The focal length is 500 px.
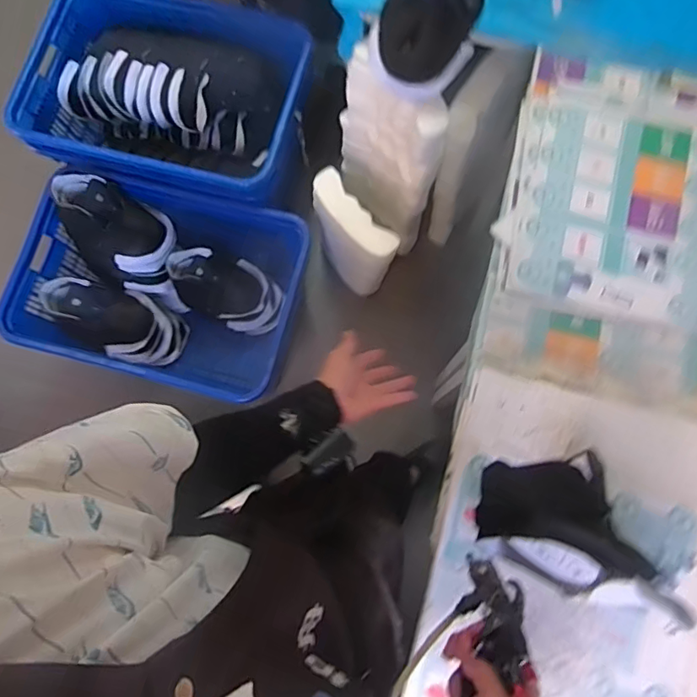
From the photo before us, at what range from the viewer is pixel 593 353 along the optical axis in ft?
2.831

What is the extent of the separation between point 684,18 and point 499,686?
1.281 meters

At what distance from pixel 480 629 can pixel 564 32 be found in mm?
1109

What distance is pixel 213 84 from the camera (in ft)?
4.854

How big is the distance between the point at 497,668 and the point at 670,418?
55.9 centimetres

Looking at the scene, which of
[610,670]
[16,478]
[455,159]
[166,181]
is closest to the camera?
[16,478]

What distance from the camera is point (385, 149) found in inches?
51.16

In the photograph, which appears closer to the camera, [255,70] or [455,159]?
[455,159]

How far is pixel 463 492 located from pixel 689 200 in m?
0.675

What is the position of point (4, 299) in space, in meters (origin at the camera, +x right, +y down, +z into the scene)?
(-0.922, -0.130, 1.355)

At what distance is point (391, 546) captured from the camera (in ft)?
2.734

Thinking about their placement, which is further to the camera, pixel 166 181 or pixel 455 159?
pixel 166 181

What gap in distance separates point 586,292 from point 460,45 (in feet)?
1.844

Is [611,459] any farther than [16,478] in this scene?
Yes

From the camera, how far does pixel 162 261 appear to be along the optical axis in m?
1.520

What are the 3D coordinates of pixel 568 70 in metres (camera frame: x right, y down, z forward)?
(0.424, -0.537, 0.980)

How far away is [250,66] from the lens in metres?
1.468

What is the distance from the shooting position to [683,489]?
0.807 meters

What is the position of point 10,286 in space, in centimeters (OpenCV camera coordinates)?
(-91.6, -16.8, 137.1)

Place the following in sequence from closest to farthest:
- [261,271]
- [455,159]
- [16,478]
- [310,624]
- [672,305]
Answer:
[16,478] → [310,624] → [672,305] → [455,159] → [261,271]

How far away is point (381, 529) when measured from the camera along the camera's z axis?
2.690 feet

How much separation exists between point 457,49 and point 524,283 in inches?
20.39

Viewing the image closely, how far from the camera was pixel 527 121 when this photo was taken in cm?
95.2
